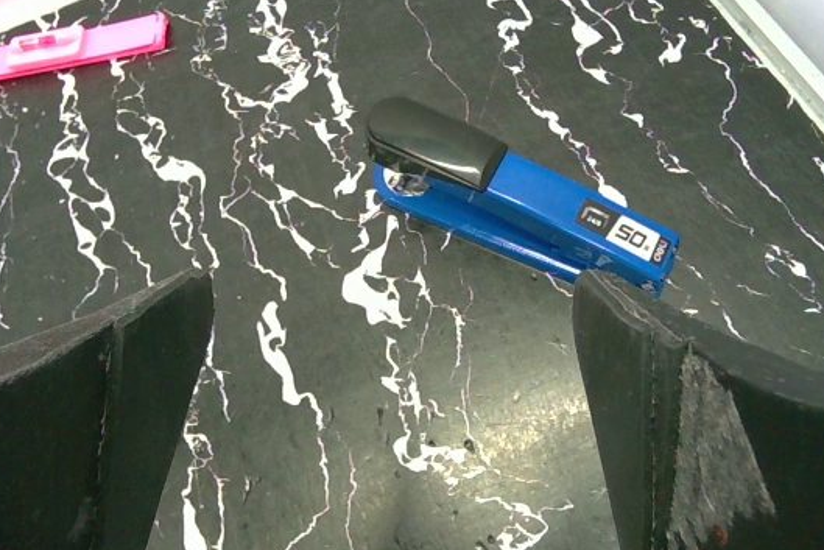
1. If someone crossed the pink bar located at (61, 49) over to the gripper's opposite side, would it move right or left as seen by the camera?
right
2. Which is horizontally closer to the right edge of the image, the pink bar located at (61, 49) or the blue stapler located at (446, 173)?
the blue stapler
3. Does the blue stapler located at (446, 173) fall short of being as far from the camera as the pink bar located at (61, 49)?
yes
4. With image rows numbered from the top starting at zero, is the row number of the blue stapler located at (446, 173) larger than that of the pink bar located at (61, 49)?
yes
